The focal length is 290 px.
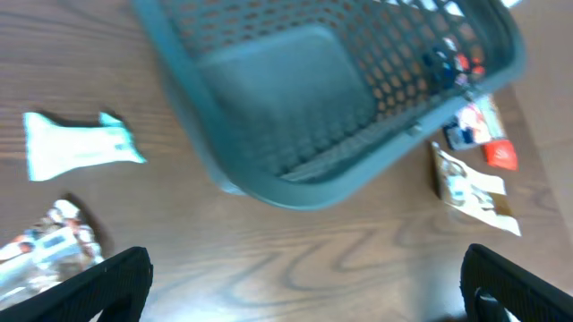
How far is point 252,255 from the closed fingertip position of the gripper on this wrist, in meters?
0.373

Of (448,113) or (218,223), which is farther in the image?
(218,223)

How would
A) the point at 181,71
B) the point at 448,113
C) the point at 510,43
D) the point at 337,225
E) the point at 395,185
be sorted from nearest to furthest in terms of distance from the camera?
the point at 181,71 < the point at 448,113 < the point at 510,43 < the point at 337,225 < the point at 395,185

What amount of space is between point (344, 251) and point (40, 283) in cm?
42.1

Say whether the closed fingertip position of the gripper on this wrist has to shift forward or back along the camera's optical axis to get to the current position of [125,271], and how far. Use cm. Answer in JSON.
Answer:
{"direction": "back", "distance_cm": 1.8}

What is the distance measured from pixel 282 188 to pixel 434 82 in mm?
390

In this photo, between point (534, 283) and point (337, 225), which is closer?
point (534, 283)

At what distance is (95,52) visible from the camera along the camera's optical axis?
0.438m

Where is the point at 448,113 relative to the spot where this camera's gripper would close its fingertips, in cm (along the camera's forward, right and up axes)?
(19.1, 15.9, 8.2)

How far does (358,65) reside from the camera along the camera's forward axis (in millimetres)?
570

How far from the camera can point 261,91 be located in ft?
1.626

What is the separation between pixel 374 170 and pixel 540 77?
0.871 metres

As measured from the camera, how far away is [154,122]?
44.4cm

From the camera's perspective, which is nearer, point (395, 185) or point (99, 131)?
point (99, 131)

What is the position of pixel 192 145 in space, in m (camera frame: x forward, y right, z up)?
(0.456, -0.152, 0.025)

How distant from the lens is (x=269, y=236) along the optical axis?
0.464m

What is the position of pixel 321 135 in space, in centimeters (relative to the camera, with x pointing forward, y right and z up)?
(51.5, 5.8, 4.6)

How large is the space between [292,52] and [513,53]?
1.101 ft

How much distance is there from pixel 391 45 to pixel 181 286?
509 millimetres

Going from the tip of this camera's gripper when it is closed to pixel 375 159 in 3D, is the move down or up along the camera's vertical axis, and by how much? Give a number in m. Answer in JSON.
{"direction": "up", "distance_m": 0.035}

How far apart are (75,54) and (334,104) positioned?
0.422 metres

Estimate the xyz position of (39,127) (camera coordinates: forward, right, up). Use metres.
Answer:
(0.359, -0.311, 0.042)

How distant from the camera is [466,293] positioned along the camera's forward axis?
89mm

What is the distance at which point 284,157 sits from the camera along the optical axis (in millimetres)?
477

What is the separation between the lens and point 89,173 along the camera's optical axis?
394 millimetres

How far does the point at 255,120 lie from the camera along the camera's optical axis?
18.77 inches

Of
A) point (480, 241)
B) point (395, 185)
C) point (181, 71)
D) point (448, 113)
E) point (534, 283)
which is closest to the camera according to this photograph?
point (534, 283)
